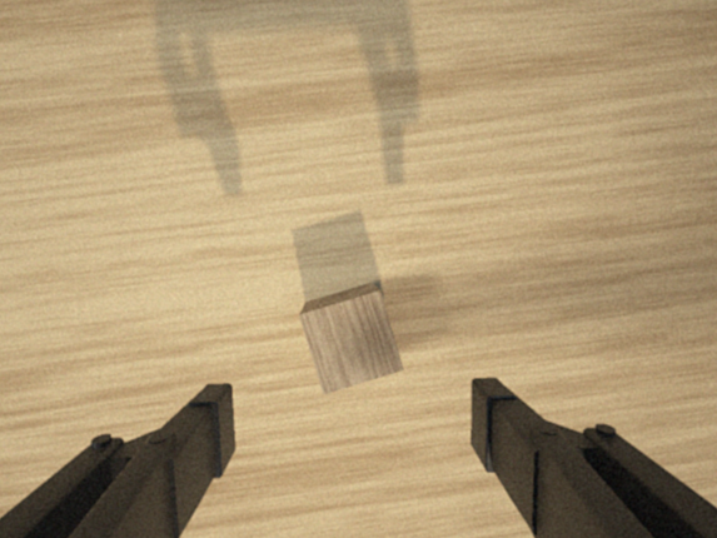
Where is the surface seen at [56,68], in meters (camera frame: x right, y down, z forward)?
(-0.187, -0.124, 0.216)

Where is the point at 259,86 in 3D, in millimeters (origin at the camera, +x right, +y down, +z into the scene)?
(-63, -116, 226)

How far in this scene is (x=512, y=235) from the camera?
24.4cm

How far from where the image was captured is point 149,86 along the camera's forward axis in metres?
0.221

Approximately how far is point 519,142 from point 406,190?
82mm

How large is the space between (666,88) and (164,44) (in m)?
0.327

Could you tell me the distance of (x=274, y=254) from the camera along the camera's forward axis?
23.3cm

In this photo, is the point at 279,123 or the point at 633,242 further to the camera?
the point at 633,242

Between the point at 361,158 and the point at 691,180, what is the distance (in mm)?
225

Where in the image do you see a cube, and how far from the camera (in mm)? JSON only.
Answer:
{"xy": [349, 338], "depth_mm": 194}

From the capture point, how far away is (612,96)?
0.798 ft

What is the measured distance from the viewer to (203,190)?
0.746 ft

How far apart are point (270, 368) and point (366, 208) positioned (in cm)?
12.3

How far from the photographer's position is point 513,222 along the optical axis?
24.3cm

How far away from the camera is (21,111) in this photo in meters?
0.216

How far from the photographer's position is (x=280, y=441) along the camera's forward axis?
0.791 feet
